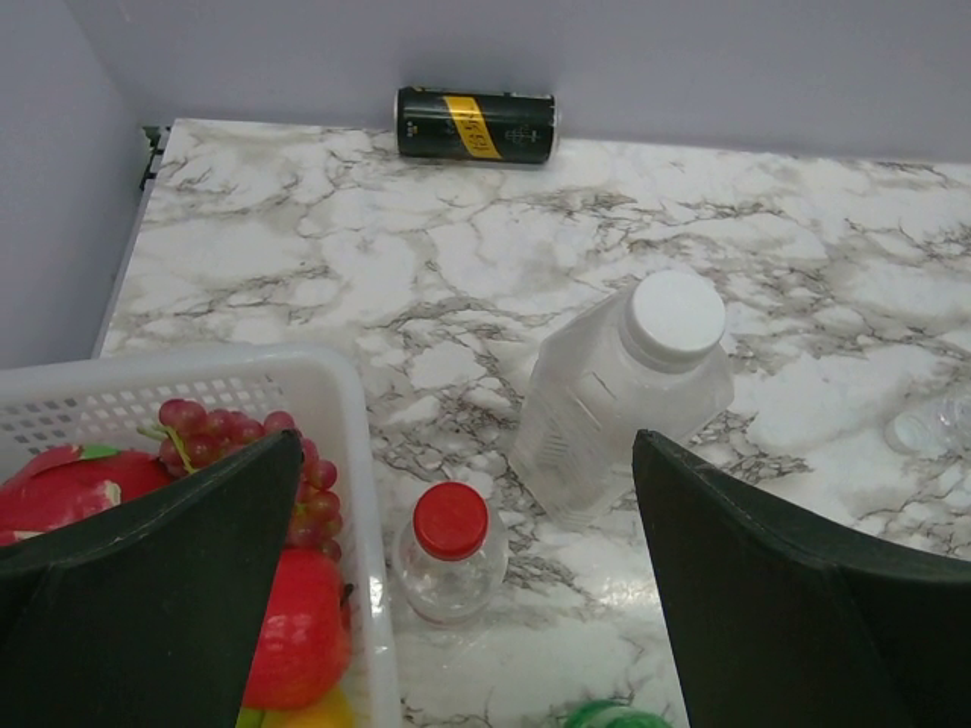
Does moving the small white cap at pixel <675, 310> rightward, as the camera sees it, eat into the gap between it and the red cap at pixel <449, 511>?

no

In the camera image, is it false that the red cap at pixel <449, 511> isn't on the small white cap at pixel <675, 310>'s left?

yes

